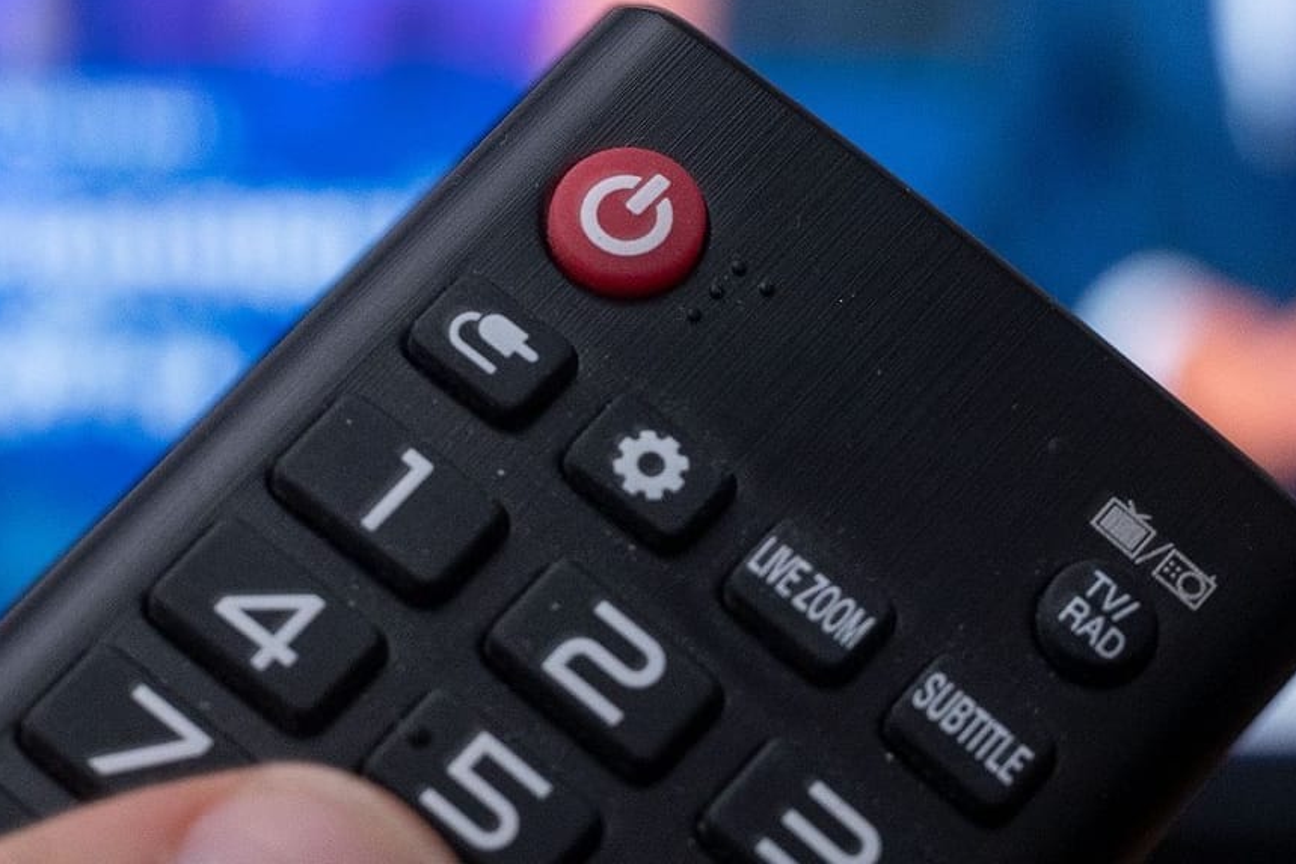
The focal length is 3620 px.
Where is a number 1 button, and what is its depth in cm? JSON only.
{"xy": [386, 499], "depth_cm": 18.0}
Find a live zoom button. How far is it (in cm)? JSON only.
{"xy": [807, 605], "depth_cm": 17.8}
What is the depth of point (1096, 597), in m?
0.178
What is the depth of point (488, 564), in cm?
17.9
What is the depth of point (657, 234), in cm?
18.4
